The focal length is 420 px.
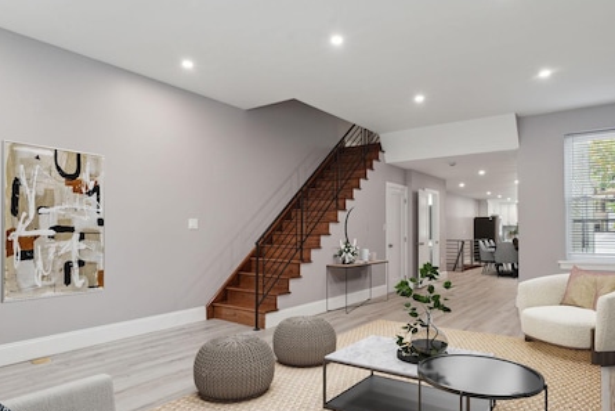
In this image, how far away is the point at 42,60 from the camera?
14.0 ft

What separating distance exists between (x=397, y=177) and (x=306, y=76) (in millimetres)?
3811

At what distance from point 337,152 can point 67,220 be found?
16.5ft

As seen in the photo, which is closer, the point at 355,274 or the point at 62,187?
the point at 62,187

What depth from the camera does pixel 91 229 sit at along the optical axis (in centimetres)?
447

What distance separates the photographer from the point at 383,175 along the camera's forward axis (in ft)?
25.4

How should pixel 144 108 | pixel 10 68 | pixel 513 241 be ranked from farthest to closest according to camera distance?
pixel 513 241 → pixel 144 108 → pixel 10 68

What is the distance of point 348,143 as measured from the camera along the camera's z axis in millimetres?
8889

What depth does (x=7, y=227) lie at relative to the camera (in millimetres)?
3912

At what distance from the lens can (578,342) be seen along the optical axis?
351cm

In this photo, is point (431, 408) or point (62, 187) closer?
point (431, 408)

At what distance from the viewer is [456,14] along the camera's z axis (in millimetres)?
3500

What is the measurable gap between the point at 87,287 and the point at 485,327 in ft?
14.9

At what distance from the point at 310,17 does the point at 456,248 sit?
39.3ft

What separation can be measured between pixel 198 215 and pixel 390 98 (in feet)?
9.74

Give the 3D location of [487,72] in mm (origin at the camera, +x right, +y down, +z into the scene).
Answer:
(2019, -1469, 4651)

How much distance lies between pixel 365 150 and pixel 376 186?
0.74 metres

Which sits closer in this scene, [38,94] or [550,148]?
[38,94]

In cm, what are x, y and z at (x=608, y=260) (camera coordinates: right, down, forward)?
(415, 76, 540)

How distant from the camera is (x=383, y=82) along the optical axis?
5.08 meters

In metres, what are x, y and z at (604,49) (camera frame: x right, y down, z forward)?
(2.91, -1.52, 4.00)

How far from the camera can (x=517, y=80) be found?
4.84m

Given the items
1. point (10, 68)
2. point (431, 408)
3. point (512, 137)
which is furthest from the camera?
point (512, 137)
